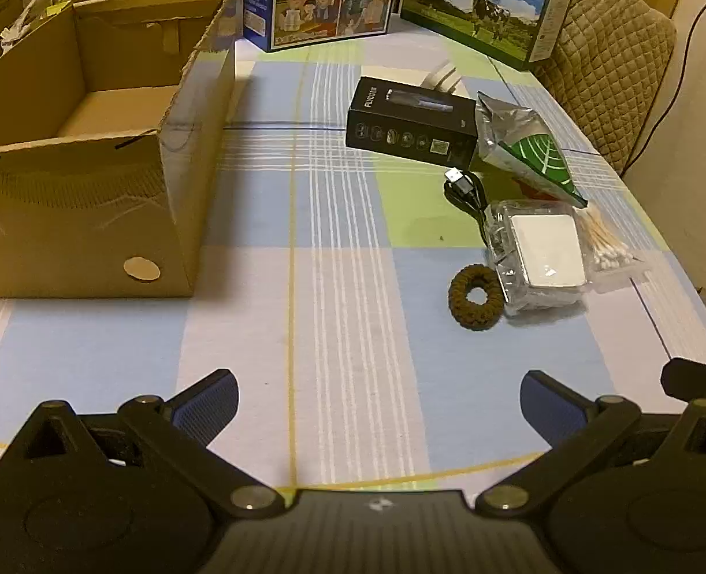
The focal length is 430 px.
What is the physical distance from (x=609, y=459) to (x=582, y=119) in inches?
39.95

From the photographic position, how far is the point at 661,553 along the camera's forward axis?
39mm

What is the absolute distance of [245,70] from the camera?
1.663 ft

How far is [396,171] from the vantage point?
15.59 inches

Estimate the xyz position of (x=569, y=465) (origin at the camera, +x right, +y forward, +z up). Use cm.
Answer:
(3.8, 6.6, -3.3)

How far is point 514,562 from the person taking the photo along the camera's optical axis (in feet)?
0.151

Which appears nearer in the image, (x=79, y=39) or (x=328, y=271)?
(x=328, y=271)

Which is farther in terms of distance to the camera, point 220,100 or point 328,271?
point 220,100

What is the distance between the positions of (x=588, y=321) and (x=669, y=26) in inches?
36.18

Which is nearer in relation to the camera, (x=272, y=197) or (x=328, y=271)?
(x=328, y=271)

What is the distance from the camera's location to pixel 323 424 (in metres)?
0.238

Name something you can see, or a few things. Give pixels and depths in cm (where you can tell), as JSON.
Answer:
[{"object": "black product box", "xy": [409, 123], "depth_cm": 38.3}, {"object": "black USB cable", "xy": [464, 186]}, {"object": "brown hair scrunchie", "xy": [476, 296], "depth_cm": 30.9}, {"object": "silver-green leaf pouch", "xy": [531, 152], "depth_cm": 29.6}, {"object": "open cardboard box", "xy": [69, 181], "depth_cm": 19.0}]

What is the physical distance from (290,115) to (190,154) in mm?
210

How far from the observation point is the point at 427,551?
0.164ft

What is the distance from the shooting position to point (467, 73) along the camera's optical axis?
57.0cm

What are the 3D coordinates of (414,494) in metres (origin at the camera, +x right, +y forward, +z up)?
(0.009, 0.062, -0.033)

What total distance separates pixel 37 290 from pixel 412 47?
2.050ft

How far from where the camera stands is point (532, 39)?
1.842 ft
